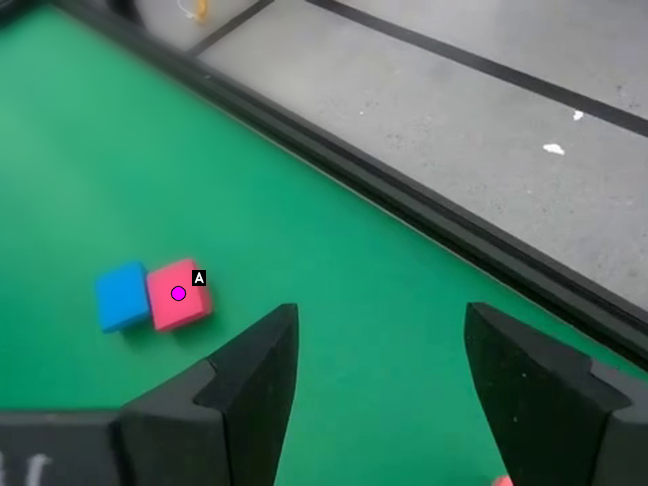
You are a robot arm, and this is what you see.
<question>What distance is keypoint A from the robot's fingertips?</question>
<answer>17.9cm</answer>
